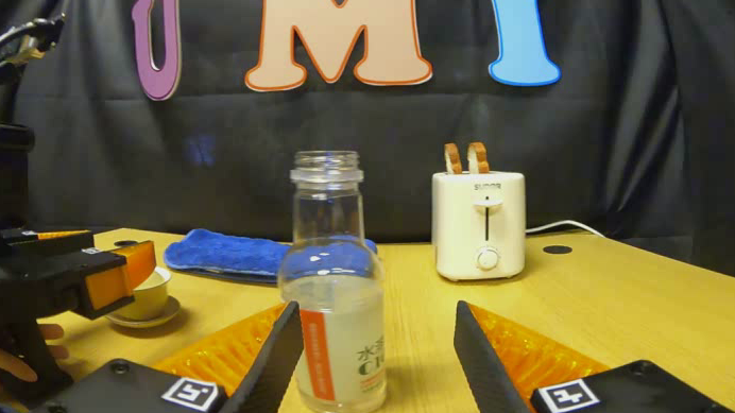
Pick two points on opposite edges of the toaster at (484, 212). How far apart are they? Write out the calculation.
True size ≈ 13.1 cm
Opposite edges: (432, 212), (526, 212)
Size in pixels = 526 − 432 = 94 px
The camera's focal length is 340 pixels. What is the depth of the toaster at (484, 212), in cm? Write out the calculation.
Distance = focal length × true size / size in pixels = 340 × 13.1 / 94 = 47.4 cm
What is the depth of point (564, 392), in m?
0.06
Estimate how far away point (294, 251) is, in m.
0.18
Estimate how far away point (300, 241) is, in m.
0.18
